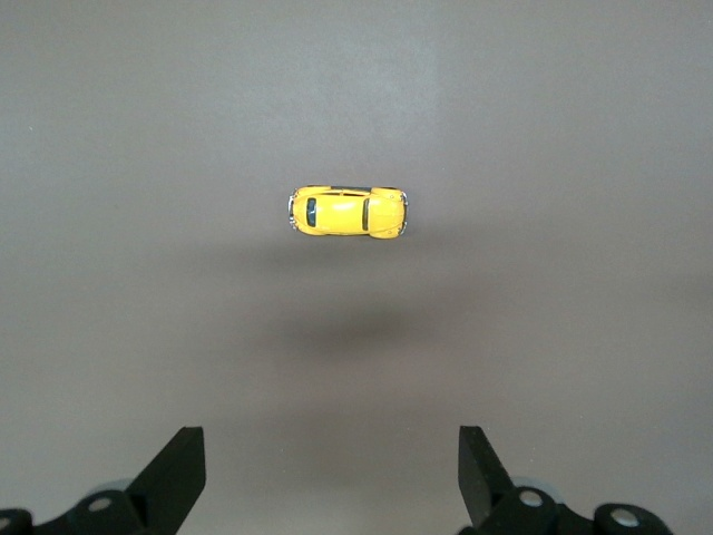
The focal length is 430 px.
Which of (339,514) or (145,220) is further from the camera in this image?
(339,514)

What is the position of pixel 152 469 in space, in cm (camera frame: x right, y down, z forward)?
(-5.9, 5.6, 12.1)

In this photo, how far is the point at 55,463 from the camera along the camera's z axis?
1.577ft

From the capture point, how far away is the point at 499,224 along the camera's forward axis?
42.5 cm

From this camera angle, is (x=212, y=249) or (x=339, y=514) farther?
(x=339, y=514)

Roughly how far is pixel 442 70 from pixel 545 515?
1.239 ft

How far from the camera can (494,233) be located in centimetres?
42.7

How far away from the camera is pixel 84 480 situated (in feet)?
1.599

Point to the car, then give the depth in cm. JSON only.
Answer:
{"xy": [348, 211], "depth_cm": 38.2}

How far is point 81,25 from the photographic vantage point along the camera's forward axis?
374 millimetres

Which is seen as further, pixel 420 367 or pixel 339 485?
pixel 339 485

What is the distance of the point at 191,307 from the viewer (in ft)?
1.444

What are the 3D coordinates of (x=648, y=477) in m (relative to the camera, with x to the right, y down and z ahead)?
(0.337, 0.239, 0.499)

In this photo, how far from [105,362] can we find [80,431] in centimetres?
9.1

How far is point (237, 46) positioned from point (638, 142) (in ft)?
1.255

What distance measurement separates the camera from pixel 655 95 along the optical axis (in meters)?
0.397

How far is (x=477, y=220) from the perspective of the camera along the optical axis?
0.423 meters

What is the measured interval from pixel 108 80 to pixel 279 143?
0.161 metres
